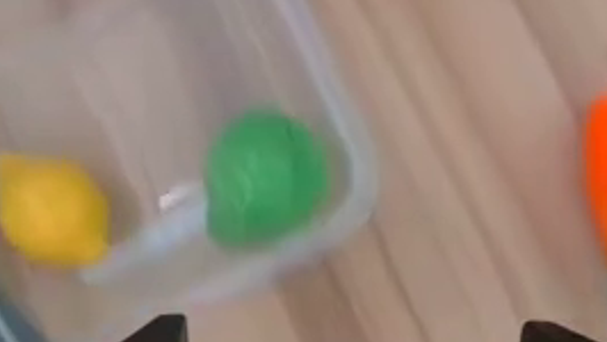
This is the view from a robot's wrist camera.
Operator: Can you tell how far the spot at pixel (430,304) is from the camera?
Robot: 315mm
Operator: Any idea how far the spot at pixel (17,217) is from the spot at pixel (466,297)?
Robot: 188mm
Operator: How far away from the viewer does the spot at pixel (450,292) sit?
Robot: 315mm
